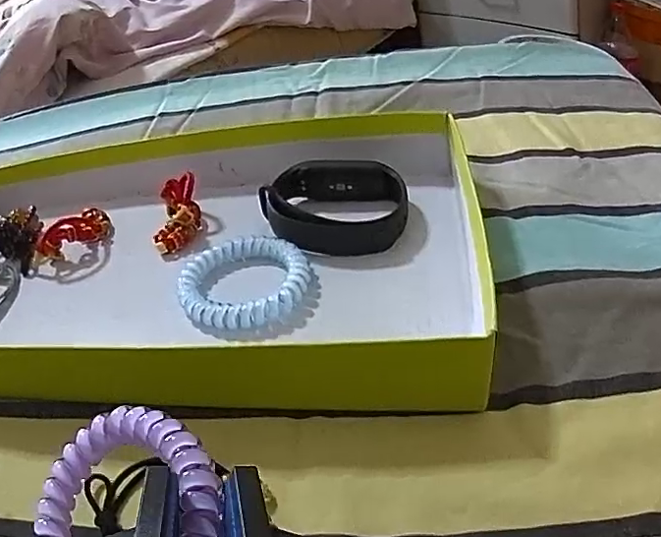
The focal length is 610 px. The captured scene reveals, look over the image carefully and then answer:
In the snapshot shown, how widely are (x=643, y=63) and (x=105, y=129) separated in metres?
1.26

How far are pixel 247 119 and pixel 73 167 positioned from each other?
117mm

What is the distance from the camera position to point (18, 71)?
2.329 ft

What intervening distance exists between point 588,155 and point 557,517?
206mm

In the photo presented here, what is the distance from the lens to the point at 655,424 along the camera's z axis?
173 millimetres

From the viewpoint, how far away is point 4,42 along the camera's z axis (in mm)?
714

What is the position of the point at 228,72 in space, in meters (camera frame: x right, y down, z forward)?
(-0.072, -0.149, 0.438)

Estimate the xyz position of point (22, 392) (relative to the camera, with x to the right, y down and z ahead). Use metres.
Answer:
(-0.117, 0.047, 0.205)

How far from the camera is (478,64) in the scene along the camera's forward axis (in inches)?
15.74

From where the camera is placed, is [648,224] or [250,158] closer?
[648,224]

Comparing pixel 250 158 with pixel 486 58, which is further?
pixel 486 58

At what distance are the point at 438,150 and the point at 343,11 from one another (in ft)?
3.11

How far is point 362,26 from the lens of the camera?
1187mm

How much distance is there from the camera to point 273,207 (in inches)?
10.22

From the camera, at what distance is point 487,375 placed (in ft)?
0.58

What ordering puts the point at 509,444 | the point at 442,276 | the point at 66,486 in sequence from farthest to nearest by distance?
the point at 442,276 → the point at 509,444 → the point at 66,486

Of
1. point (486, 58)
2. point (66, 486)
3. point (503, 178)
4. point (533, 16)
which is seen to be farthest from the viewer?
point (533, 16)

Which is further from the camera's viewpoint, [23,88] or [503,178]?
[23,88]

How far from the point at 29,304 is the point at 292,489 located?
6.33 inches

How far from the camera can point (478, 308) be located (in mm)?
204

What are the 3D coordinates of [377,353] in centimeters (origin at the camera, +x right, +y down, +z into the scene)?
(1.4, 2.4, 17.3)

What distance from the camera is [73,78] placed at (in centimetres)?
84.3

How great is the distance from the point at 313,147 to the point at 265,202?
48 mm
